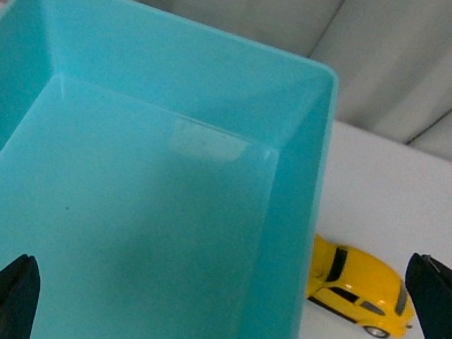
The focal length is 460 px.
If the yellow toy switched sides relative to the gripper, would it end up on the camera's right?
no
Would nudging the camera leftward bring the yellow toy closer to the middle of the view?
no
